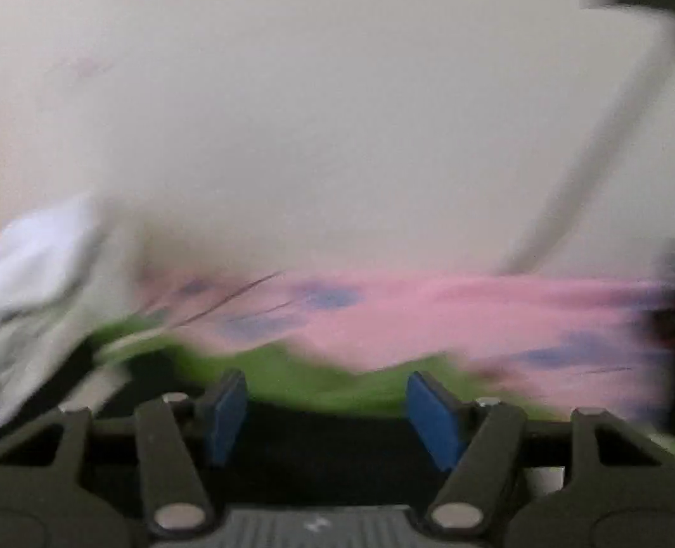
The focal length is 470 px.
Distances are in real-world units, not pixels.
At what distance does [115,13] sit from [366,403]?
1.248ft

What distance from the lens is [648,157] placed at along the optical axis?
1.039ft

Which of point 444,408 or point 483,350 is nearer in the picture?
point 444,408

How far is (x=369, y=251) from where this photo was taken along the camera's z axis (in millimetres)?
405

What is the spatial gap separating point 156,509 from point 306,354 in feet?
1.048

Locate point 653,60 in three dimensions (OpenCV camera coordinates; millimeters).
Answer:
(252, -166, 279)

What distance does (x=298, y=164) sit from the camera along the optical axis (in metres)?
0.378

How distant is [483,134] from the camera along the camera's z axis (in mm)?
339

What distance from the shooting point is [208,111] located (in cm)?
36.8

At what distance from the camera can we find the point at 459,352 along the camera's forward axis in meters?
0.361

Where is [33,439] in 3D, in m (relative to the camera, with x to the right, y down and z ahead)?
(-0.056, 0.031, 0.070)

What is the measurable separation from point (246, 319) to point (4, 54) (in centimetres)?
39.1

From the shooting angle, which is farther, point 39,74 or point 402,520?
point 39,74

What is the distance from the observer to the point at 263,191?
39.5cm

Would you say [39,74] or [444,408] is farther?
[39,74]

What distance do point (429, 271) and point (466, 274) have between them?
33mm

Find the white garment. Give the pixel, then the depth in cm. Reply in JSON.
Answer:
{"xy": [9, 281], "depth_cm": 33.5}

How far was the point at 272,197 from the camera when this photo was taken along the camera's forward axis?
39.6cm
